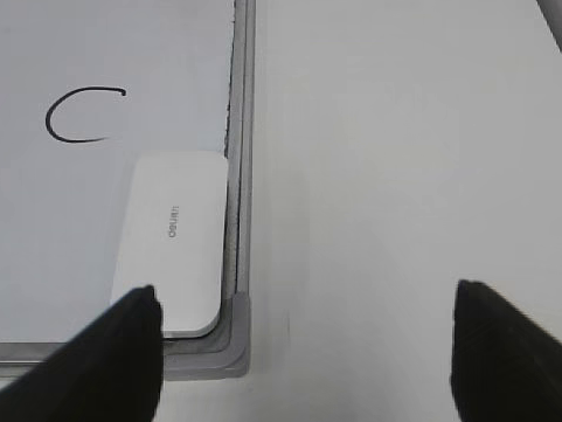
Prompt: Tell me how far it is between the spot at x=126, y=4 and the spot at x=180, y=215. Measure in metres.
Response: That's roughly 0.261 metres.

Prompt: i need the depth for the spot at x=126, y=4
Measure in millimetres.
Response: That's 532 millimetres.

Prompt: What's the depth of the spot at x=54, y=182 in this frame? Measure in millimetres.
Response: It's roughly 411 millimetres from the lens.

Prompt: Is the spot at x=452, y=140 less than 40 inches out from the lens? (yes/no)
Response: yes

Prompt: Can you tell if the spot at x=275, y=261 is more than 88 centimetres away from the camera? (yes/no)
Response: no

